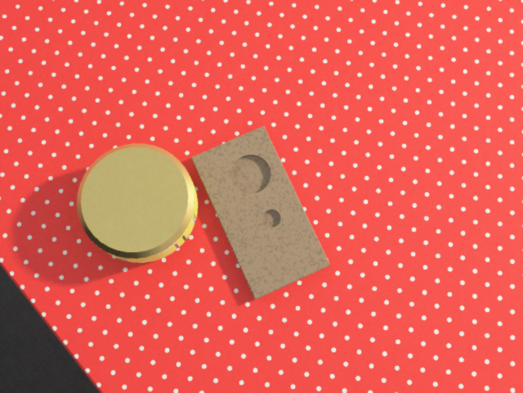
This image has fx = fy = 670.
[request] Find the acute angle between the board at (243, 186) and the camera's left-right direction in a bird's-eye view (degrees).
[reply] about 65°
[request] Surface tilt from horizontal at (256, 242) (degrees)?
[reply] about 0°
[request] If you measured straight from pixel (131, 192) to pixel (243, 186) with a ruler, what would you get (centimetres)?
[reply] about 8.6 centimetres
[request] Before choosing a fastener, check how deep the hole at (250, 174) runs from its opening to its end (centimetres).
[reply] about 0.4 centimetres
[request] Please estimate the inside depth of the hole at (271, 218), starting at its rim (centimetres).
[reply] about 0.4 centimetres
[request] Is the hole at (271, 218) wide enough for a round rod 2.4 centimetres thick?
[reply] no
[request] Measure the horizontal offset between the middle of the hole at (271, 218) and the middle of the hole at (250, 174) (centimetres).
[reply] about 3.8 centimetres
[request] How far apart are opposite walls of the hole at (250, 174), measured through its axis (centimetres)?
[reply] about 3.1 centimetres
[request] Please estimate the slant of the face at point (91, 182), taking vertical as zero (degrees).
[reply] about 90°
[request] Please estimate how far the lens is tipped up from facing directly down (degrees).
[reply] about 12°
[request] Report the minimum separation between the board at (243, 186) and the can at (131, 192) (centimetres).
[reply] about 0.7 centimetres
